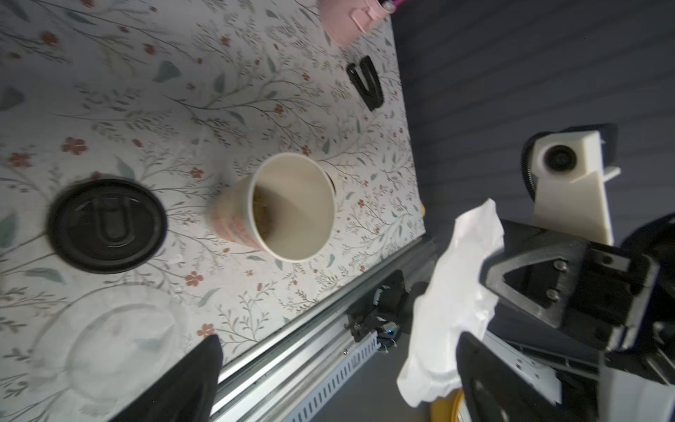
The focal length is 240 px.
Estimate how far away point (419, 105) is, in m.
0.678
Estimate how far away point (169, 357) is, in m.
0.269
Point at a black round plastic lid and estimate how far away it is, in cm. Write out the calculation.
Position in the image: (106, 222)
Edge pixels: (107, 179), (107, 273)
Span in the image = 273 - 179 = 94 px
Physical span ≈ 8.7 cm
Distance = focal length × physical span / span in the image = 240 × 8.7 / 94 = 22.2 cm
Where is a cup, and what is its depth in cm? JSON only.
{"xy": [289, 185], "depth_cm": 25.1}
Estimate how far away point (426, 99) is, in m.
0.662
